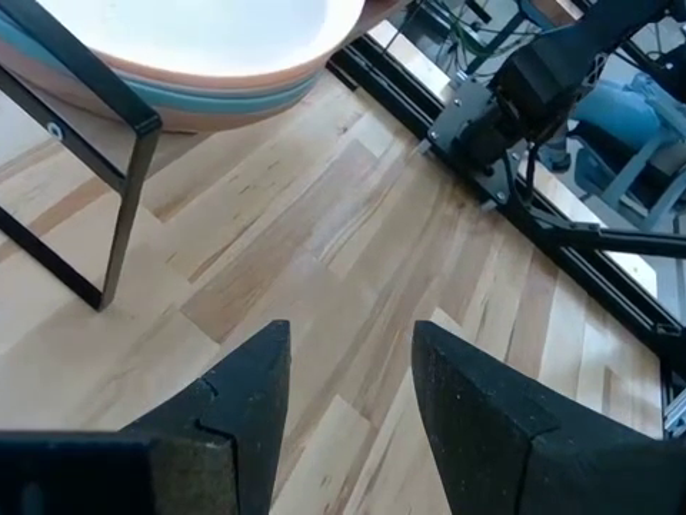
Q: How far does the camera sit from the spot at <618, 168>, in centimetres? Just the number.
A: 195
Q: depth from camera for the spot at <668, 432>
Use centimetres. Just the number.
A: 55
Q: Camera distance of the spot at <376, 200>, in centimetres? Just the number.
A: 48
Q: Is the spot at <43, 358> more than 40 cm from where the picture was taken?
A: no
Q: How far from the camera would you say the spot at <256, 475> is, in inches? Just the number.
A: 3
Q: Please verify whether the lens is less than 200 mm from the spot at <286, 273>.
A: no
